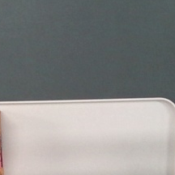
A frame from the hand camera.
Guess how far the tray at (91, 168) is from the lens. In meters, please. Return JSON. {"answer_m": 0.544}
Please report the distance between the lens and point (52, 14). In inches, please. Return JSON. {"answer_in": 20.1}
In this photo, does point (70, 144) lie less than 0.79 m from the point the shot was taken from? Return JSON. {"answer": true}
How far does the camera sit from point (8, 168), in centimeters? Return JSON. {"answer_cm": 51.5}
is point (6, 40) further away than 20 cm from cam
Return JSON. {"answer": true}
